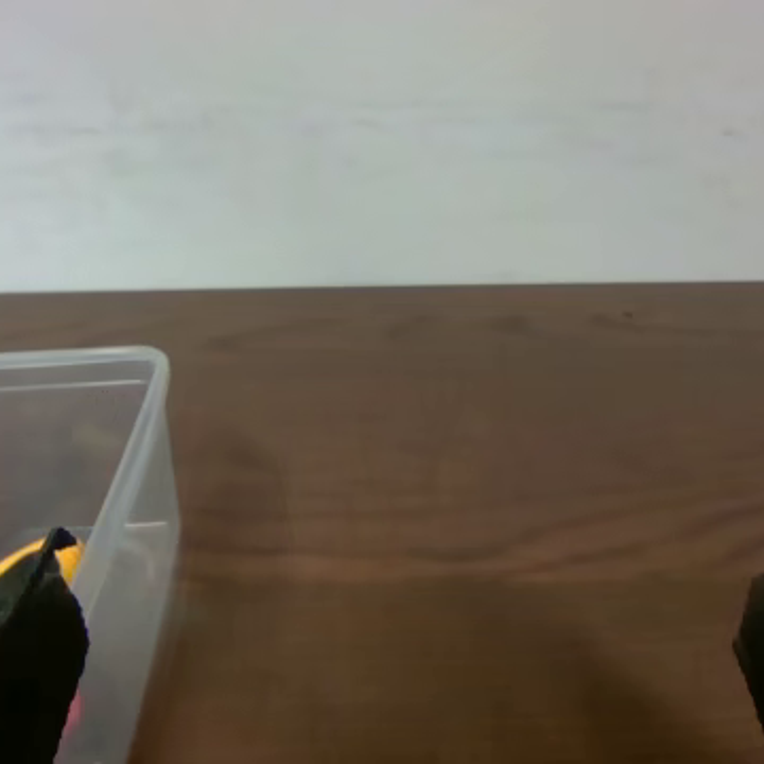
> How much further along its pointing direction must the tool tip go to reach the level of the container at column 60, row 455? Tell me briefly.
Close to 0.21 m.
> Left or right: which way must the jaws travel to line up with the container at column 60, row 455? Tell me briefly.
My answer: left.
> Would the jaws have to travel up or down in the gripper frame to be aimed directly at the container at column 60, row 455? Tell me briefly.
Shift down.
